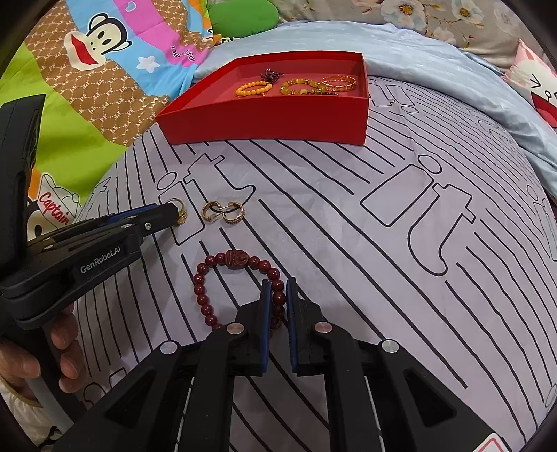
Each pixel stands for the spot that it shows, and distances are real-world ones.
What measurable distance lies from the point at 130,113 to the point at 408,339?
55.4cm

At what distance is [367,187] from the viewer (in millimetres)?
156

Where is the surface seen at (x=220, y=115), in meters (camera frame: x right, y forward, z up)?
(-0.060, 0.190, 0.121)

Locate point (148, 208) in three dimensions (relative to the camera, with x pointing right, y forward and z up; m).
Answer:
(-0.104, 0.147, 0.020)

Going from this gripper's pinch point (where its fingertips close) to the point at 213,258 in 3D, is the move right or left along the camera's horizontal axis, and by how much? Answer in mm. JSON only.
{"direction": "left", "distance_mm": 47}

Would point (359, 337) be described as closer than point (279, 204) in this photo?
Yes

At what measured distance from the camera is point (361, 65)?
9.13 inches

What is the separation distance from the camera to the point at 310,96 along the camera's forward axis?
150 millimetres

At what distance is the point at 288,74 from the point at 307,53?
5.9cm

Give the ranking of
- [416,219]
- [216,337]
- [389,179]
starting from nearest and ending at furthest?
[216,337]
[416,219]
[389,179]

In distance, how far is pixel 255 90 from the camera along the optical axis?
0.276 meters

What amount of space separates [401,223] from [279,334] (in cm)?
11.0

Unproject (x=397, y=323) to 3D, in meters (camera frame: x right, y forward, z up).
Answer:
(0.068, 0.104, -0.052)

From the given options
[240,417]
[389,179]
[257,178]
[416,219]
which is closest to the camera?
[240,417]

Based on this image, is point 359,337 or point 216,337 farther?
point 359,337

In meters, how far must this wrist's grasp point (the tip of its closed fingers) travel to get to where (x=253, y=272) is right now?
0.023

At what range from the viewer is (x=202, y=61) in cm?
40.8

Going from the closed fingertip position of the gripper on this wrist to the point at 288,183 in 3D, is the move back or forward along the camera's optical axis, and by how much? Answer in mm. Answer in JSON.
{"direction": "forward", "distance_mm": 41}

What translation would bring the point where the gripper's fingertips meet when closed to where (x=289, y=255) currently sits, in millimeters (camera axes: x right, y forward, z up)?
(5, 10, 23)

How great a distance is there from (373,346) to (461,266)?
3.99 inches

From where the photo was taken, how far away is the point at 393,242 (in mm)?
129

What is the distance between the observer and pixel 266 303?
9.3 centimetres

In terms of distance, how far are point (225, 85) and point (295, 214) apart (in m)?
0.322

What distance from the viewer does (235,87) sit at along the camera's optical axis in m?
0.321

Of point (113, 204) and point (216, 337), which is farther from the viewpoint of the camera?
point (113, 204)

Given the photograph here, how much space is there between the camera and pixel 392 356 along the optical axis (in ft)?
0.185

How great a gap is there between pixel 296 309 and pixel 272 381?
0.175 feet
